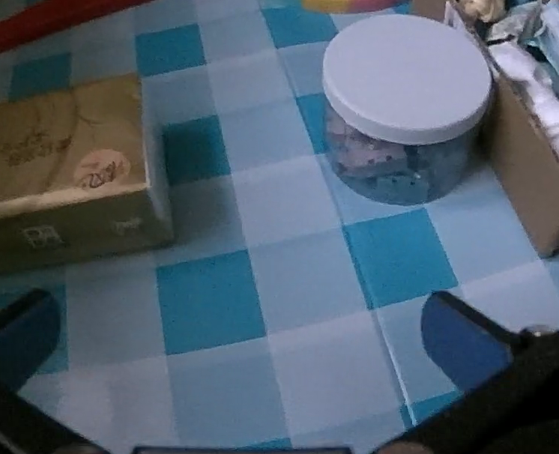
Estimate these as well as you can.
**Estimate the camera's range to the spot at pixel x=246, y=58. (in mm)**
420 millimetres

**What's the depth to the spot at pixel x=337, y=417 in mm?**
270 millimetres

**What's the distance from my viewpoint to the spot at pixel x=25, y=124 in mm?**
308 millimetres

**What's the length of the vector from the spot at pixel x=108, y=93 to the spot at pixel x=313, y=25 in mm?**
199 millimetres

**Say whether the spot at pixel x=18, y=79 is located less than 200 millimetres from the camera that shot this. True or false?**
false

